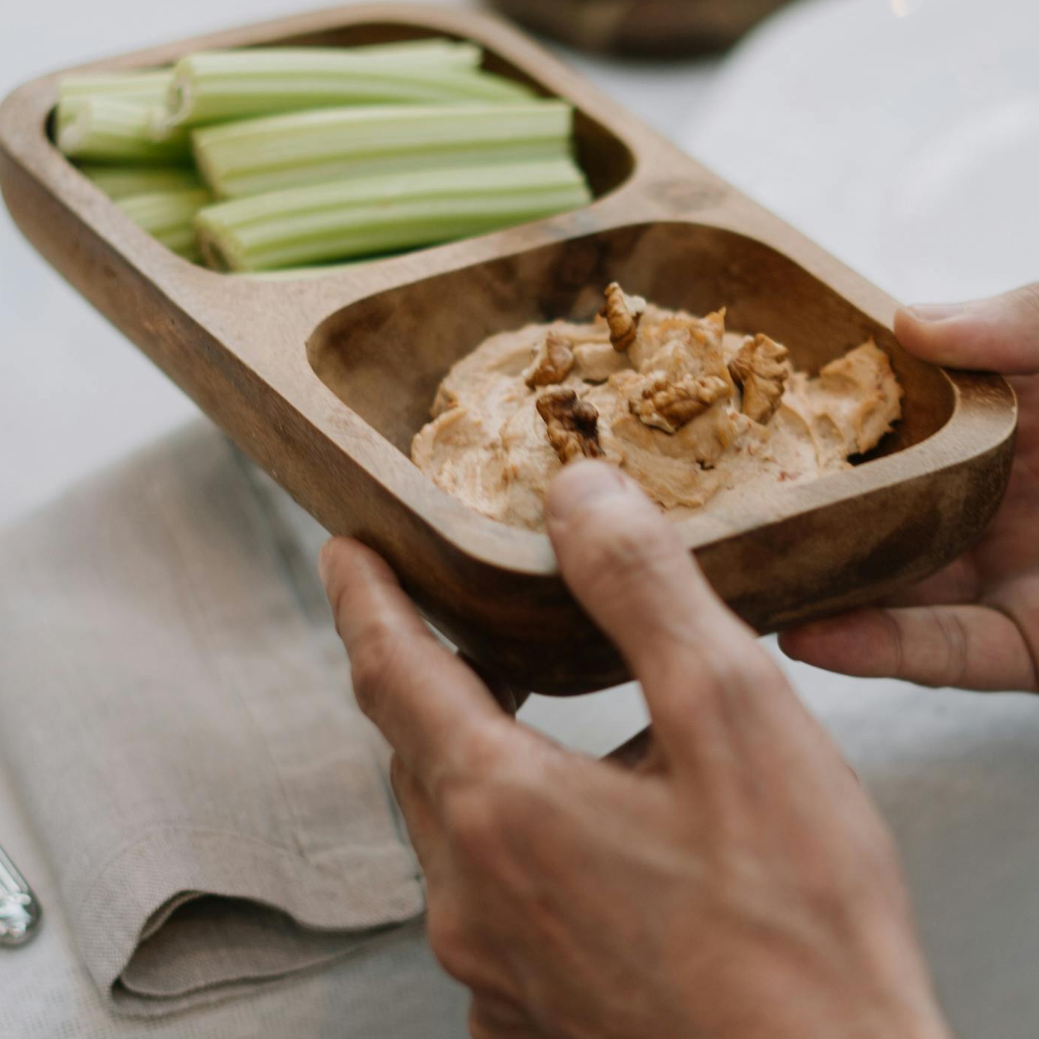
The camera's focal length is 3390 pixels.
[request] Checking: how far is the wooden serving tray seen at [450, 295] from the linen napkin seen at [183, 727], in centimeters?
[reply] roughly 11.2 cm
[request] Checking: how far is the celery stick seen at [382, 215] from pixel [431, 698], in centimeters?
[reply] roughly 15.6 cm
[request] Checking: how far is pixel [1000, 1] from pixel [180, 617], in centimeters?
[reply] roughly 32.4 cm
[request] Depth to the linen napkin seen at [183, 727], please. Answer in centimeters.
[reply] I'd estimate 75.1 cm.
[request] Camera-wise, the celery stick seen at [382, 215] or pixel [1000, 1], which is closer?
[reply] It looks like the celery stick seen at [382, 215] is nearer.
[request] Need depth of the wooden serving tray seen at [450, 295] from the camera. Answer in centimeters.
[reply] Around 75.3 cm.
